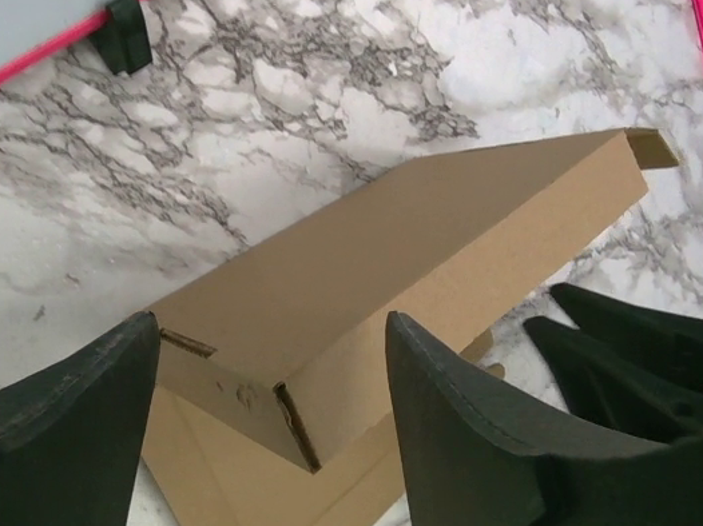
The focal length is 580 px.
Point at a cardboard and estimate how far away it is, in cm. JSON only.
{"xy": [448, 238], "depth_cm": 21.0}
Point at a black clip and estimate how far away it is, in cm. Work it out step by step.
Location: (120, 43)
Opposite edges: (107, 6), (138, 69)
Size in the image = √((138 - 107)² + (69 - 6)²) = 70 px
Physical size ≈ 2.7 cm
Depth = focal length · physical size / size in the image = 580 · 2.7 / 70 = 22.4 cm
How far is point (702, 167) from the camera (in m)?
0.64
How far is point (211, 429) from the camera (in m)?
0.29
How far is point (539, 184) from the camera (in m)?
0.22
